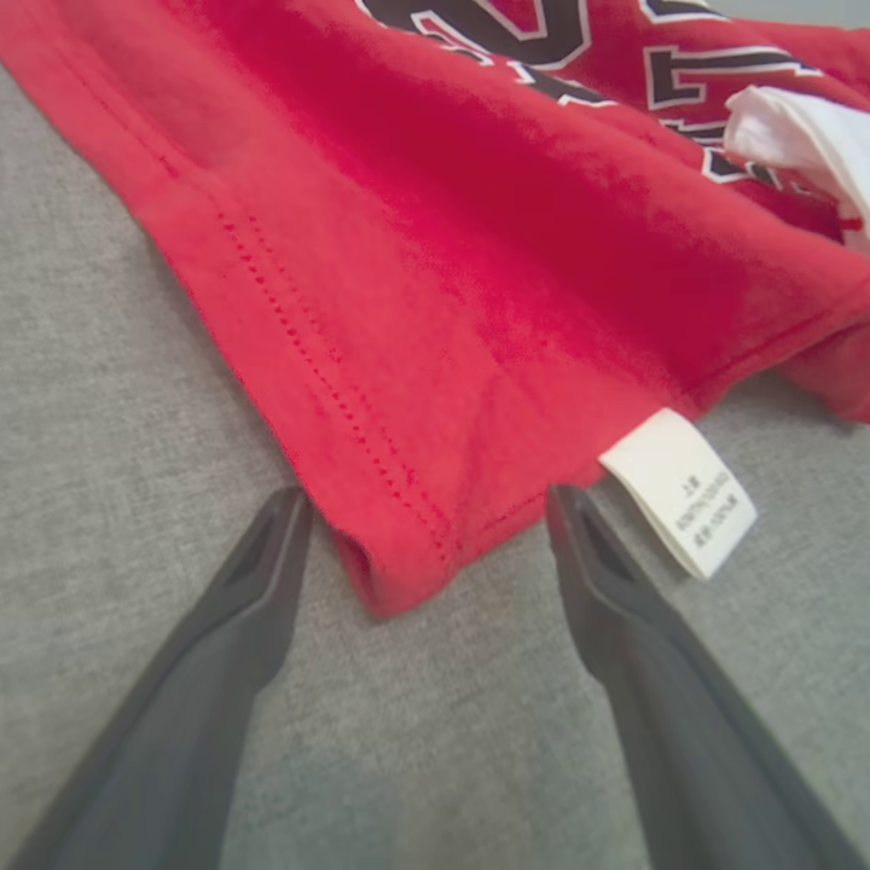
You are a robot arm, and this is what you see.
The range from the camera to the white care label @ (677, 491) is 119 mm.
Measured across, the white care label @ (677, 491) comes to 30 mm.
